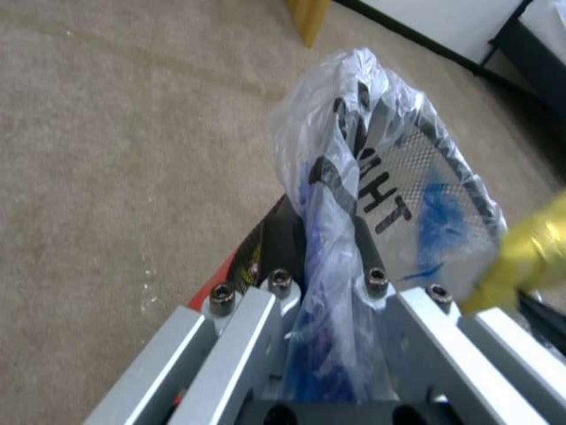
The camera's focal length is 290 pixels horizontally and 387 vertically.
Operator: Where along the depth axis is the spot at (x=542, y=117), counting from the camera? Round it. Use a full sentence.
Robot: The camera sees the spot at (x=542, y=117) at a depth of 228 centimetres.
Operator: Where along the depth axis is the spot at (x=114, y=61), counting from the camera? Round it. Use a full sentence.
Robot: The camera sees the spot at (x=114, y=61) at a depth of 64 centimetres.
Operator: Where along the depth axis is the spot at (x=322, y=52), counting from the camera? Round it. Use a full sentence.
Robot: The camera sees the spot at (x=322, y=52) at a depth of 113 centimetres.
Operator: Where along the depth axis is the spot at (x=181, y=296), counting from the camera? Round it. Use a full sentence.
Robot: The camera sees the spot at (x=181, y=296) at a depth of 46 centimetres.
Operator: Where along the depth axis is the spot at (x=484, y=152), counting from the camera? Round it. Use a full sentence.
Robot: The camera sees the spot at (x=484, y=152) at a depth of 138 centimetres.
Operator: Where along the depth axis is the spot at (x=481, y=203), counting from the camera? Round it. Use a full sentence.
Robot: The camera sees the spot at (x=481, y=203) at a depth of 18 centimetres.
